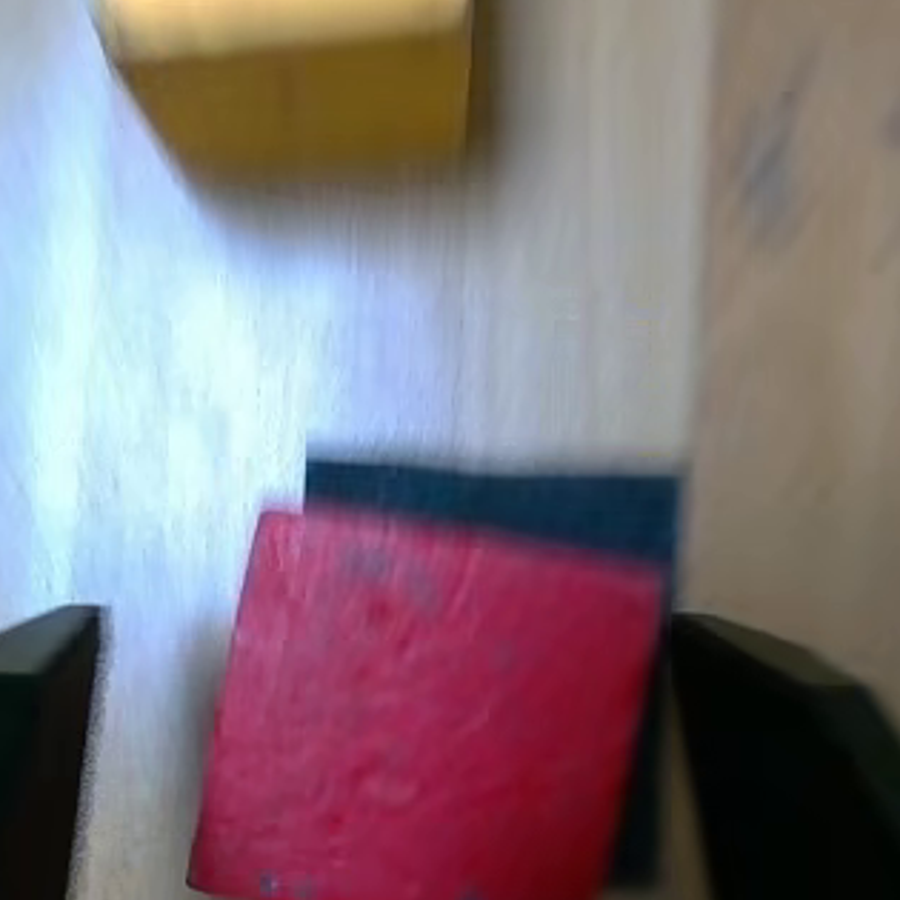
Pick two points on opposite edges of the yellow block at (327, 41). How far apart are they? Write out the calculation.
True size ≈ 4.3 cm
Endpoints: (104, 41), (470, 41)
Apparent size = 470 - 104 = 366 px
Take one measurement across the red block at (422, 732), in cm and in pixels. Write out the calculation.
True size ≈ 4.4 cm
Endpoints: (224, 692), (627, 775)
Apparent size = √((627 - 224)² + (775 - 692)²) = 411 px
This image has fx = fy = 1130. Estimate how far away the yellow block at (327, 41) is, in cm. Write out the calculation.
Depth = focal length × true size / apparent size = 1130 × 4.3 / 366 = 13.3 cm
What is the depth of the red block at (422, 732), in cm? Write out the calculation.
Depth = focal length × true size / apparent size = 1130 × 4.4 / 411 = 12.1 cm
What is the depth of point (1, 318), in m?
0.172
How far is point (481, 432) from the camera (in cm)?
16.2
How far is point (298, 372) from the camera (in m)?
0.166
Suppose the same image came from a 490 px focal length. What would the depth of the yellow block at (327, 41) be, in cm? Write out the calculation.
Depth = focal length × true size / apparent size = 490 × 4.3 / 366 = 5.8 cm
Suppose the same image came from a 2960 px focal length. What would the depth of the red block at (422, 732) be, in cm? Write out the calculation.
Depth = focal length × true size / apparent size = 2960 × 4.4 / 411 = 31.7 cm
